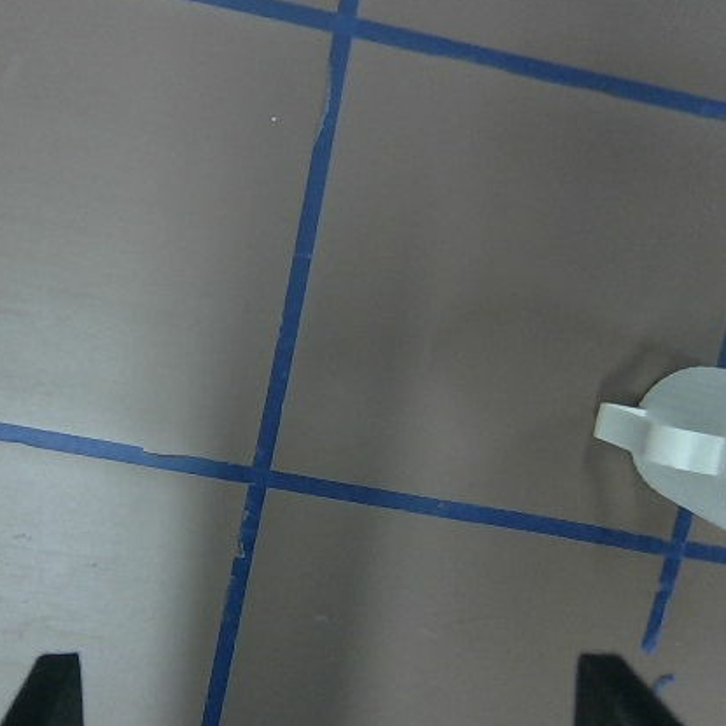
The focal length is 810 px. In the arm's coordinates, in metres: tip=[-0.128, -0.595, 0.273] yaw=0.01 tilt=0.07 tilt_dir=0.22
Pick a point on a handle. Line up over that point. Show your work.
Handle: pixel (665, 445)
Going straight down, the gripper lands at: (249, 440)
Error right in the picture: about 0.186 m
Error up in the picture: about 0.003 m
Picture right, in the arm's axes = (cos(yaw), sin(yaw)) = (cos(0.01), sin(0.01)) = (1.000, 0.010)
Picture up, in the arm's axes = (-sin(yaw), cos(yaw)) = (-0.010, 1.000)
Move = error right * picture right + error up * picture up = 0.186 * (1.000, 0.010) + 0.003 * (-0.010, 1.000) = (0.186, 0.005) m
Target = tip + move = (-0.128, -0.595) + (0.186, 0.005) = (0.058, -0.590) m
Length of the move = sqrt(0.186^2 + 0.005^2) = 0.186 m
Lined up to begin with (within 0.02 m)? 0.186 >= 0.02, so no
